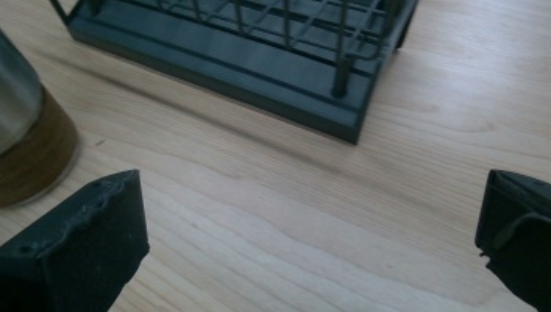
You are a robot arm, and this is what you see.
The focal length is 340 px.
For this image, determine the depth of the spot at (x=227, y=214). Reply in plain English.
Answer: Approximately 17.5cm.
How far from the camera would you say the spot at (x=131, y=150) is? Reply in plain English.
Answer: That's 20.1cm.
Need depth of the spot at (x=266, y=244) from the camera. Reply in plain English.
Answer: It's about 16.6cm away.
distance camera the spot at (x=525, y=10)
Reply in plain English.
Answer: Close to 25.9cm.
